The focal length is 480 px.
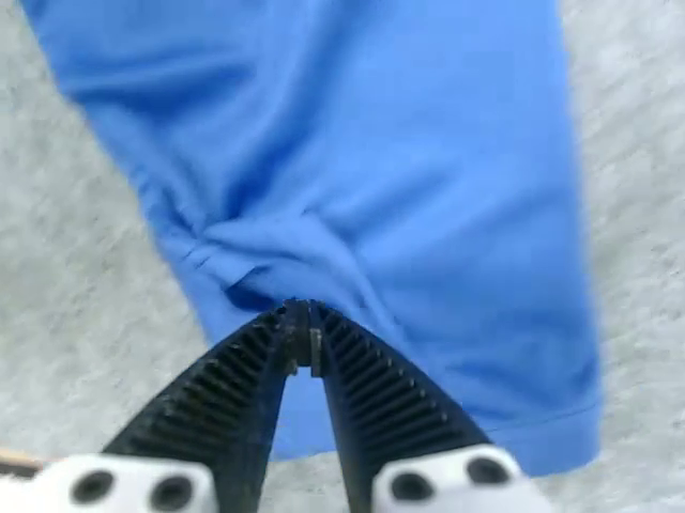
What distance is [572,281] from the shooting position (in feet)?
0.620

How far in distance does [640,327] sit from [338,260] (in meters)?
0.129

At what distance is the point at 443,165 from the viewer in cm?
17.2

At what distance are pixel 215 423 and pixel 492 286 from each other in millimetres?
133

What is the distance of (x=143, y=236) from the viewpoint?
19.0 centimetres

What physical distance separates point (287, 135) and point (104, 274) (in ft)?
0.315

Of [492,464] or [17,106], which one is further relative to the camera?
[17,106]

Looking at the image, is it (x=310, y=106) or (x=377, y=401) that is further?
(x=310, y=106)

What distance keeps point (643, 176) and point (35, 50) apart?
0.215 metres

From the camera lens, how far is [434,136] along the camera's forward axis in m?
0.168

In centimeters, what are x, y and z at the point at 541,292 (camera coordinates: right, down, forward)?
(8.0, 1.7, 19.1)

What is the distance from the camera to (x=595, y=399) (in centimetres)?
20.9

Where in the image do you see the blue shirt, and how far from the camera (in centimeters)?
[406, 192], 17.7 centimeters

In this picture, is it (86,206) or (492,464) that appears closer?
(492,464)

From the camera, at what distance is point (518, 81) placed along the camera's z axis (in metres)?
0.160

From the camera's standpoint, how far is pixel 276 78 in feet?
0.525

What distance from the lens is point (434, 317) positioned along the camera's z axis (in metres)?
0.199

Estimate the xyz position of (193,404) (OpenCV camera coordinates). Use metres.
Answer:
(-0.027, 0.029, 0.092)
